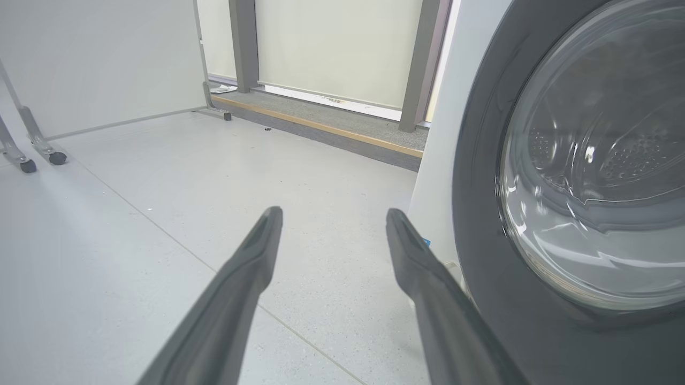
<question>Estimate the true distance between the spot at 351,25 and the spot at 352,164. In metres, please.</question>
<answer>0.824 m.</answer>
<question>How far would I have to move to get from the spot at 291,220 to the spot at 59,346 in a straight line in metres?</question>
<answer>0.639 m.</answer>
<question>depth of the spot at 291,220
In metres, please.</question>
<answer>0.941 m.</answer>
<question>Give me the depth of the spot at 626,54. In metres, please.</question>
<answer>0.344 m.</answer>
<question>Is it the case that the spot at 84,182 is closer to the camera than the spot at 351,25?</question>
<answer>Yep.</answer>
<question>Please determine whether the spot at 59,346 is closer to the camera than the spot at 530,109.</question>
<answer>Nope.</answer>
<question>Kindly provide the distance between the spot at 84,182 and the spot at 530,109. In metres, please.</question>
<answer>1.597 m.</answer>
